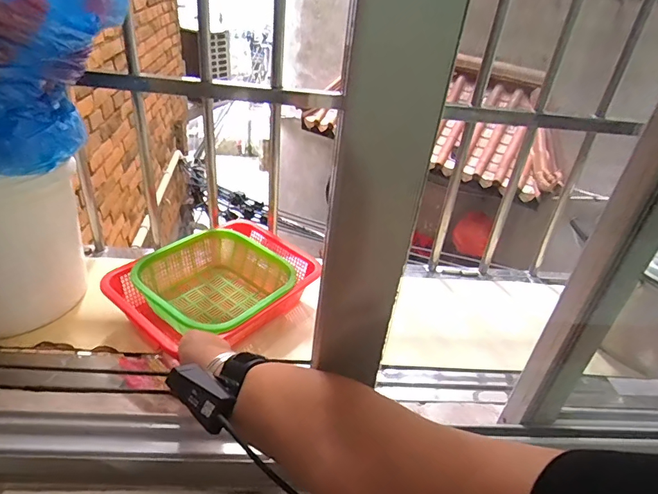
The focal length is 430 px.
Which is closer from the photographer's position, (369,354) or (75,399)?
(369,354)

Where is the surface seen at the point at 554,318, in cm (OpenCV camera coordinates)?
(24.0, 7.5, 46.2)

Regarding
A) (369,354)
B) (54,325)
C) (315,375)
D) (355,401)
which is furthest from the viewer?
(54,325)

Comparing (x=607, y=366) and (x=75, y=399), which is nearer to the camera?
(x=75, y=399)

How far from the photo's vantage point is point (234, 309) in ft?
2.390

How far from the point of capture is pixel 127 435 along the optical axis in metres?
0.514

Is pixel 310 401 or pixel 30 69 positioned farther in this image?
pixel 30 69

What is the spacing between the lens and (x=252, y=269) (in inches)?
31.79

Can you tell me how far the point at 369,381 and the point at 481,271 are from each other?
0.600 m

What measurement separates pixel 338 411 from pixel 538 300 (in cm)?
70.1

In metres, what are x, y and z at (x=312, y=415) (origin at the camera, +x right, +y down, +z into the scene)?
(-0.012, 0.125, 0.324)

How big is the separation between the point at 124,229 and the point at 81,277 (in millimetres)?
1276

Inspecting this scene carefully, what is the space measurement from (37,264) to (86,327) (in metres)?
0.115

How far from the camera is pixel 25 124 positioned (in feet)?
1.718

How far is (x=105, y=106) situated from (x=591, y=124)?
1.631 metres

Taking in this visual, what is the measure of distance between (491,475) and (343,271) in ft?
0.568

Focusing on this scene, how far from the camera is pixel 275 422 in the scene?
0.342m

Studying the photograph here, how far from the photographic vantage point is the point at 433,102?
0.923 ft

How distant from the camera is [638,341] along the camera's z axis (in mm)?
703

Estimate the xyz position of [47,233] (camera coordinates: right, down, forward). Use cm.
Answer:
(-40.7, -2.0, 62.7)

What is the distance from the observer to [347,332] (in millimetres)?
385

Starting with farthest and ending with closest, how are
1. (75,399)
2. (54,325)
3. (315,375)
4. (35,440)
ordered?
(54,325) > (75,399) > (35,440) > (315,375)

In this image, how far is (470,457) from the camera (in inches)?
10.05
